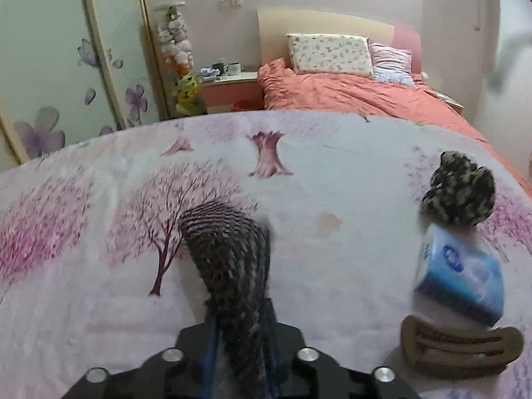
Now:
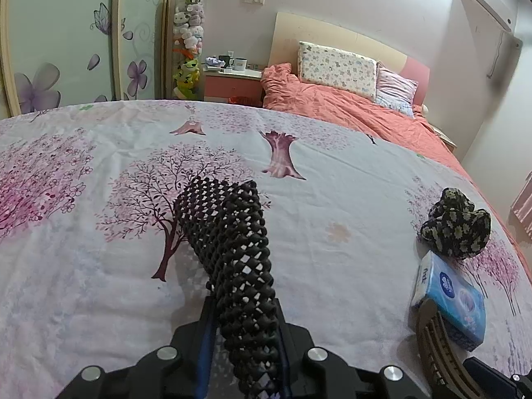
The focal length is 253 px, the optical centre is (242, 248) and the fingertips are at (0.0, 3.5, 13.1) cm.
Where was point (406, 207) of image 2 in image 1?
[406, 181]
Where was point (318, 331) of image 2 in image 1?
[310, 326]
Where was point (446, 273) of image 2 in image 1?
[452, 245]
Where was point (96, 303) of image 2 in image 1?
[103, 323]
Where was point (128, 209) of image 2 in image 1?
[126, 235]
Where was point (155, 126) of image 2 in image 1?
[146, 151]
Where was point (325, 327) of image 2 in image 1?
[318, 322]
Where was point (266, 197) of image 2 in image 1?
[252, 200]
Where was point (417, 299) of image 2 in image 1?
[420, 279]
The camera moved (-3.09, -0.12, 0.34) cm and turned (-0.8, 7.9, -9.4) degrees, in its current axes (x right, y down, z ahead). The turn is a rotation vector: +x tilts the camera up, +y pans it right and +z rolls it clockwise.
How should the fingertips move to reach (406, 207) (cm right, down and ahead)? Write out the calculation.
Same point in image 1: (406, 181)
Lens distortion: large, but it has little effect on this depth
With the camera's turn undone = (406, 181) rotated by (0.8, -7.9, 9.4) degrees = (369, 205)
Shift in x = 369 - 406 = -37 px
Pixels from centre = 369 - 242 = 127 px
Depth = (focal length × move right - pixels from centre × move ahead) / shift = (253 × (-3.09) - 127 × 0.34) / (-37) = (-781.77 - 43.18) / (-37) = -824.95 / (-37) = 22.3 cm
Right of the camera ≈ 17.3 cm
Down from the camera ≈ -4.3 cm
From the fingertips = (right, down, depth) - fingertips = (17.3, -4.3, 22.3) - (0.0, 3.5, 13.1) = (17.3, -7.8, 9.2) cm
Is that point where the fingertips would close? no
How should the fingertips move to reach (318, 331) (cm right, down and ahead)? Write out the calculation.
Same point in image 1: (310, 326)
Lens distortion: small
With the camera's turn undone = (310, 326) rotated by (0.8, -7.9, 9.4) degrees = (261, 327)
Shift in x = 261 - 318 = -57 px
Pixels from centre = 261 - 242 = 19 px
Depth = (focal length × move right - pixels from centre × move ahead) / shift = (253 × (-3.09) - 19 × 0.34) / (-57) = (-781.77 - 6.46) / (-57) = -788.23 / (-57) = 13.8 cm
Right of the camera ≈ 4.4 cm
Down from the camera ≈ 4.9 cm
From the fingertips = (right, down, depth) - fingertips = (4.4, 4.9, 13.8) - (0.0, 3.5, 13.1) = (4.4, 1.4, 0.7) cm
Is that point where the fingertips would close? maybe
